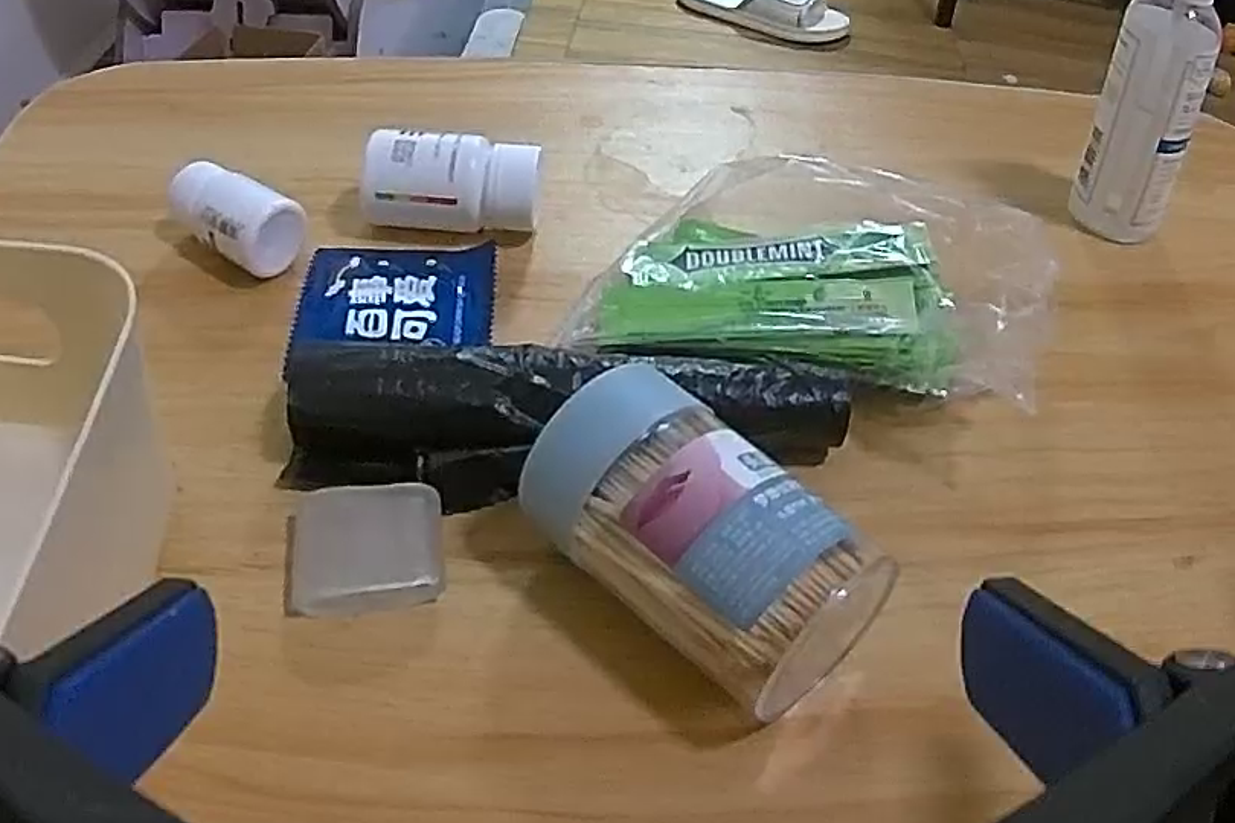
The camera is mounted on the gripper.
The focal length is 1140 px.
From one end to the other, the jar at (737,566) is roughly 8.5 cm.
The span of the jar at (737,566) from edge to edge is 4.5 cm.
Measured from the camera, the farther of the jar at (737,566) and the green packet is the green packet.
